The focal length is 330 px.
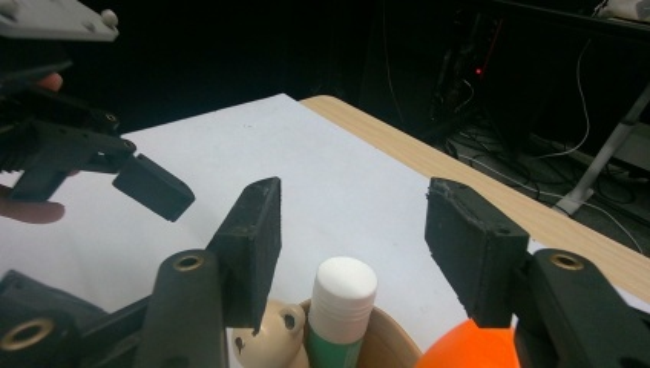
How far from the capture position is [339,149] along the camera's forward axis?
40.9 centimetres

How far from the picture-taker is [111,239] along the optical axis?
27.3 centimetres

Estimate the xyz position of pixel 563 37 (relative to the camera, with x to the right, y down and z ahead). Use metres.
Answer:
(0.912, -0.556, 1.260)

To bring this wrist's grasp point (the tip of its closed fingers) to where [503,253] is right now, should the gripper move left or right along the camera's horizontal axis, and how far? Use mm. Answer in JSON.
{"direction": "right", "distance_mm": 27}

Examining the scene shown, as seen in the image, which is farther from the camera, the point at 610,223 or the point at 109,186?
the point at 610,223

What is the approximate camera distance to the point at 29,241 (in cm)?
26.5

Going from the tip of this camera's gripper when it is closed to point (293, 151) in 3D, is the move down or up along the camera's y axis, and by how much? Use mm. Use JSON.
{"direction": "up", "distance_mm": 45}

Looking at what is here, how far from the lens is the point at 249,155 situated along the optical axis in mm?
385

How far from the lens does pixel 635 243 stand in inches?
48.25

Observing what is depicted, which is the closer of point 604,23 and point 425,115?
point 604,23

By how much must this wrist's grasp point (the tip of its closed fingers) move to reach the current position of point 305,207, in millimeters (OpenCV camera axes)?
(-27, 17, 209)

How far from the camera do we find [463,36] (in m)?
1.552

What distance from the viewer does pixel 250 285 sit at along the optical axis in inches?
2.76

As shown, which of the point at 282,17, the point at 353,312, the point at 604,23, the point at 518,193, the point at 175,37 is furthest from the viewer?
the point at 282,17

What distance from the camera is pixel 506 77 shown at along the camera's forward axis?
5.080 ft

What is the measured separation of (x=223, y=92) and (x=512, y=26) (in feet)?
4.302

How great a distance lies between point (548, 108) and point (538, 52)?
27.7 cm

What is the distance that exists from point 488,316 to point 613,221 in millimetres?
1673

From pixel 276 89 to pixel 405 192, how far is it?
114.4 centimetres

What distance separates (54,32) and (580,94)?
1754mm

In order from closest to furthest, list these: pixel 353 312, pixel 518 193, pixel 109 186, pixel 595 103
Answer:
pixel 353 312
pixel 109 186
pixel 518 193
pixel 595 103

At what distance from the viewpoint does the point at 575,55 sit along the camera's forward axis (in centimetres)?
127.7

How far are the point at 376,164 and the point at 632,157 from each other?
1349 mm

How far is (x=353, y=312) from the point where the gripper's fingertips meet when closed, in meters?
0.045

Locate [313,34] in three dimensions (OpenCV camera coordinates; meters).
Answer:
(-0.045, -0.625, 1.396)

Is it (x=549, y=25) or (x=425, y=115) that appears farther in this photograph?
(x=425, y=115)

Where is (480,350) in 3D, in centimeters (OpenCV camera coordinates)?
(4.5, 4.8, 9.5)
